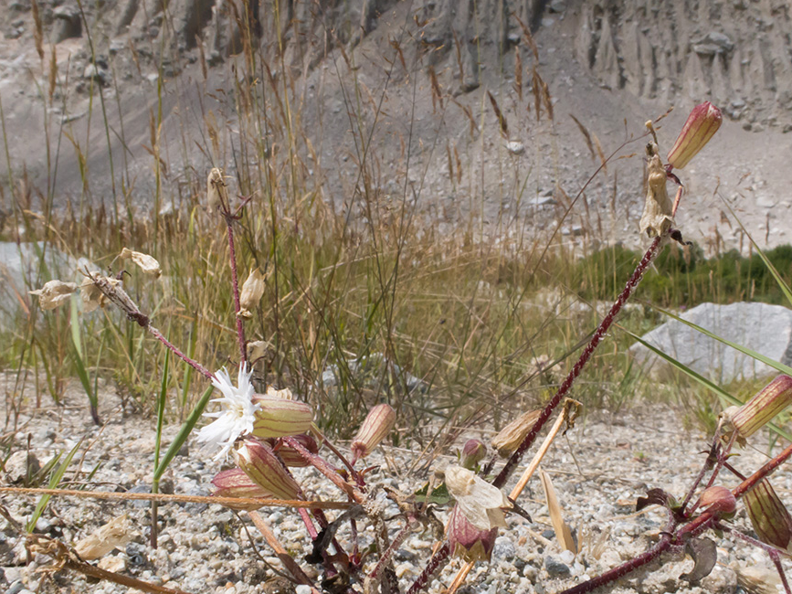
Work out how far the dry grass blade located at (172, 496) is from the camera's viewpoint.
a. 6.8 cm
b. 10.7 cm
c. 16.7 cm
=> b
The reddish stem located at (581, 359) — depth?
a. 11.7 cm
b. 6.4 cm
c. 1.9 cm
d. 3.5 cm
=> a
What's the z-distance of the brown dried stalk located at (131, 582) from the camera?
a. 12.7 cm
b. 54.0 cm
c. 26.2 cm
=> a
